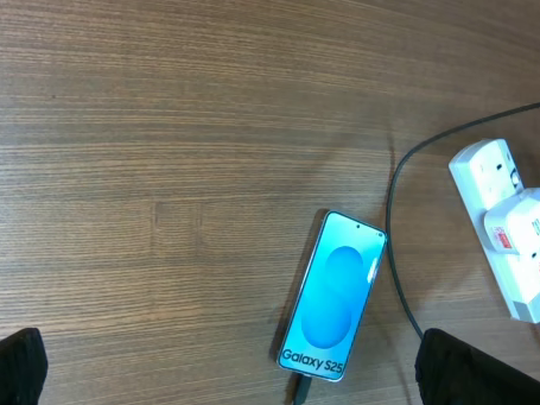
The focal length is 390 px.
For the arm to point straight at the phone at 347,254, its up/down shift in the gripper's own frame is 5 inches down.
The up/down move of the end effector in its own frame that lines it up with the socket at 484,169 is 2 inches down.
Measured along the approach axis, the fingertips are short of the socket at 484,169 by 11 inches.
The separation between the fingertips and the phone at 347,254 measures 11 inches.
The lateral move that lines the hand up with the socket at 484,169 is 10 inches to the right.
